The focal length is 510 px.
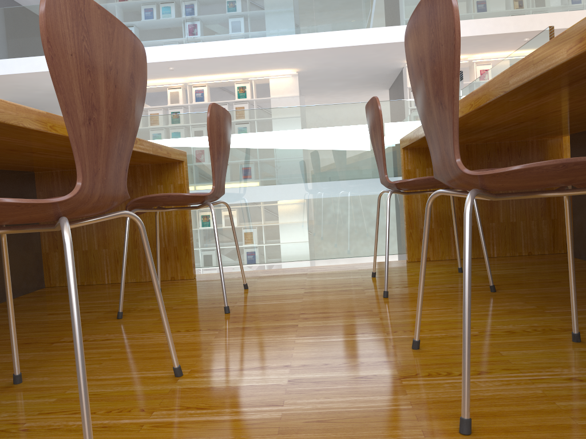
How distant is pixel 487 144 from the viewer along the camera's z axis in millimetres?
2435

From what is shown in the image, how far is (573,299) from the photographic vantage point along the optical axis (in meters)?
1.13

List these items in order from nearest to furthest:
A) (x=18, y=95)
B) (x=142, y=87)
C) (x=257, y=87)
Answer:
(x=142, y=87) < (x=18, y=95) < (x=257, y=87)

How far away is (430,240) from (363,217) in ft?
1.11

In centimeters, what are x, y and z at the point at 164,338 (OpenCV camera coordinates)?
(-35, 33, 140)

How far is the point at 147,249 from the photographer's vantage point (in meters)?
1.03

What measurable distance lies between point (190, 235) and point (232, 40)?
536 centimetres

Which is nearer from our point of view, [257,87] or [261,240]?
[261,240]

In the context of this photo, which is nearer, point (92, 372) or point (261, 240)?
point (92, 372)

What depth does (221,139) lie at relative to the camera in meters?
1.76

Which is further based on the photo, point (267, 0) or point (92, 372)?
point (267, 0)

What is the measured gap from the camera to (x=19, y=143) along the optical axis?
1.34 m

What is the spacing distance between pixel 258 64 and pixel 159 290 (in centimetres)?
705

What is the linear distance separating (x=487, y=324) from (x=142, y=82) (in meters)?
1.03

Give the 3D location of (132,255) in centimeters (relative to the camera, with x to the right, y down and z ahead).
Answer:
(-76, 17, 241)

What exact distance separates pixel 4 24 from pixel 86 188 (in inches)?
319

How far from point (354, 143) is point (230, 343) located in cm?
146

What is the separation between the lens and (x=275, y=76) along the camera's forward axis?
8.13m

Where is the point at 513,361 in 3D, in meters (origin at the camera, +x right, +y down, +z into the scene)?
(0.46, 0.29, 1.05)

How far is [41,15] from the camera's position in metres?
0.67

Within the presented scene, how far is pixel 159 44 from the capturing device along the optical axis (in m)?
7.24

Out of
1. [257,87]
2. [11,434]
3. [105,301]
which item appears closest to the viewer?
[11,434]

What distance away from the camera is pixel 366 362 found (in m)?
1.11
